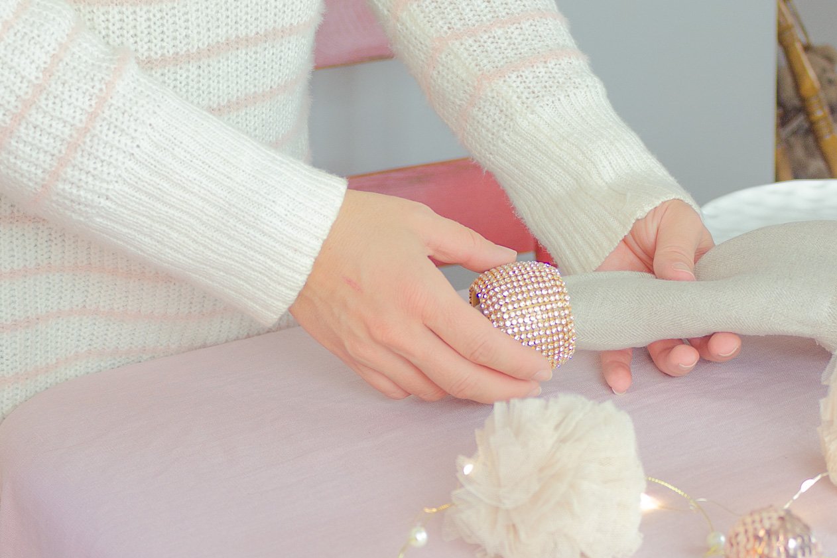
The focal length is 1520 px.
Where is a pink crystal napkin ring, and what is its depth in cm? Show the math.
Pixel: (528, 306)
Edge pixels: (487, 271), (575, 347)
Size in pixels = sqrt((575 - 487)^2 + (347 - 271)^2) = 116 px
Real size: about 7.7 cm
Depth = focal length * real size / size in pixels = 1520 * 7.7 / 116 = 100.9 cm
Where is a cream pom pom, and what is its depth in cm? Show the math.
Pixel: (551, 486)
Edge pixels: (446, 522), (637, 456)
Size in pixels = sqrt((637 - 446)^2 + (522 - 456)^2) = 202 px
Real size: about 10.9 cm
Depth = focal length * real size / size in pixels = 1520 * 10.9 / 202 = 82.0 cm
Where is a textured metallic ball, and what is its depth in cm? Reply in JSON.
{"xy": [773, 555], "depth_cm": 76.9}
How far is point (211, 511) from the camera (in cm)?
89.6
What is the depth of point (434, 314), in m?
0.981
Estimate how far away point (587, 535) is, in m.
0.802
